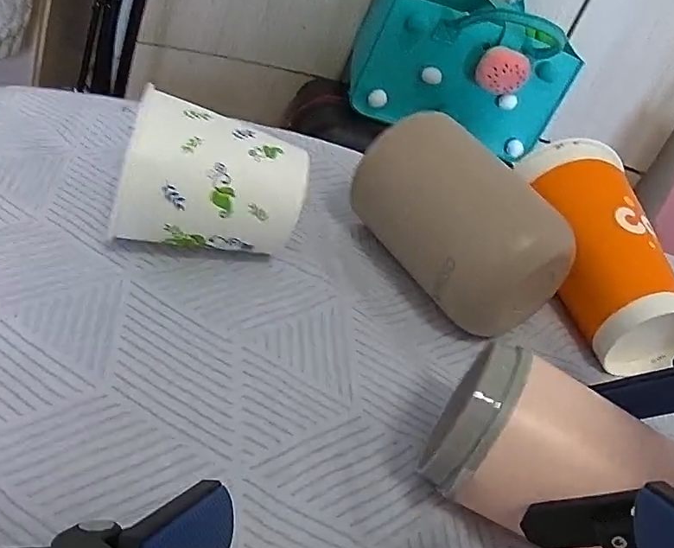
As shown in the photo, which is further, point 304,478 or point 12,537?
point 304,478

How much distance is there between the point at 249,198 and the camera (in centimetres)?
27.0

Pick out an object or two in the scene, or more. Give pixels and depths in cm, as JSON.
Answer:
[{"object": "beige cup", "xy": [463, 236], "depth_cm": 28.9}, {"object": "white leaf-print paper cup", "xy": [205, 192], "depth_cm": 26.2}, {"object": "orange cup", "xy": [619, 261], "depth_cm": 32.5}, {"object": "teal bag", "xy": [463, 55], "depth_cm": 81.3}, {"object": "grey-striped tablecloth", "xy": [32, 365], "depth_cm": 21.8}, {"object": "pink cup", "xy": [559, 450], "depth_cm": 19.3}]

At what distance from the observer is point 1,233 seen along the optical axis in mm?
260

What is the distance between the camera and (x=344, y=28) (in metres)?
0.964

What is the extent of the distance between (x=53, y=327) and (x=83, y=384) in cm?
3.0

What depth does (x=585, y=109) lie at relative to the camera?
1126mm

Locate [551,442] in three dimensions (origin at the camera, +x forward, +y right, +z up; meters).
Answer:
(0.194, 0.068, -0.053)

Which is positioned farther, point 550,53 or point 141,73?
point 141,73

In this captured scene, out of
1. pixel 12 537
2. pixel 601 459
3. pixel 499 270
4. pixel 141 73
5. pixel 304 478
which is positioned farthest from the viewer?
pixel 141 73

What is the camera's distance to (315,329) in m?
0.281

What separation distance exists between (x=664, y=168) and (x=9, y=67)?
4.197 ft

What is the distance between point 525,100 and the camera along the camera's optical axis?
0.872 metres

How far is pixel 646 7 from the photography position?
0.994m

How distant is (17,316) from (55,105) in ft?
0.560

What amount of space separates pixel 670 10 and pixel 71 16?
3.571 feet

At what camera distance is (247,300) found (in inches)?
11.13

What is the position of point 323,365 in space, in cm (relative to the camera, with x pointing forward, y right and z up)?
(26.6, -0.6, -3.7)
